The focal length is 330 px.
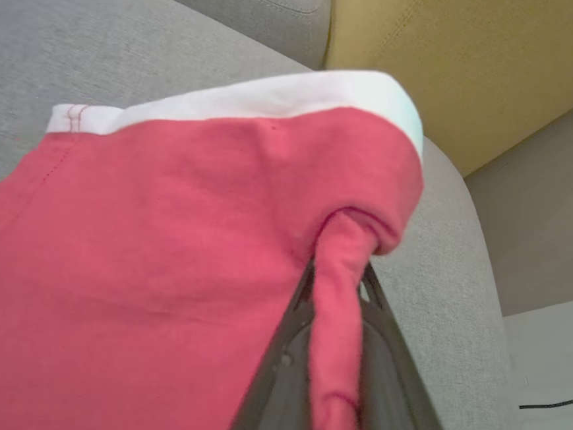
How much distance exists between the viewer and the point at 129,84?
0.221 m

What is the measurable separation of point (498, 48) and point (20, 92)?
16.25 inches

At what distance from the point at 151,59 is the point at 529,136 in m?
0.500

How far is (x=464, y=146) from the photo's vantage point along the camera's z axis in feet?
1.527

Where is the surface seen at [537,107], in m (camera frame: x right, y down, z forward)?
(0.332, -0.146, 0.397)

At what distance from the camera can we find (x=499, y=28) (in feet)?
1.047

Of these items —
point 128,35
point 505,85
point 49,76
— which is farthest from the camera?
point 505,85

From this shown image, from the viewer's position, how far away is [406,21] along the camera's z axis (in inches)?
13.65

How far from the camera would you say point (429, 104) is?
408 millimetres

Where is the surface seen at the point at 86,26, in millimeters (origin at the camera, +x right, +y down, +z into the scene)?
(-126, -119, 228)

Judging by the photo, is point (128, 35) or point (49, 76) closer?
point (49, 76)

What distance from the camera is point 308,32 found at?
44.6 cm

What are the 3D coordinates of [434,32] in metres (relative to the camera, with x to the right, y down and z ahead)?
(0.158, -0.196, 0.340)

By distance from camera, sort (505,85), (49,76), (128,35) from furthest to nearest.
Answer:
(505,85), (128,35), (49,76)

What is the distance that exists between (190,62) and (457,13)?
26.7 cm

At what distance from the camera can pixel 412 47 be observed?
0.360 m

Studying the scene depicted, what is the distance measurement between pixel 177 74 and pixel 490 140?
43.1 centimetres

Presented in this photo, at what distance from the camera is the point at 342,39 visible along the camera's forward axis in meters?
0.420

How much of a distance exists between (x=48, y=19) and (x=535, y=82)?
47.1 centimetres

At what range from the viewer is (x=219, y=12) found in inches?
15.41

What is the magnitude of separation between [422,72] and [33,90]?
0.361m

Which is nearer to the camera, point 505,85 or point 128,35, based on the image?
point 128,35
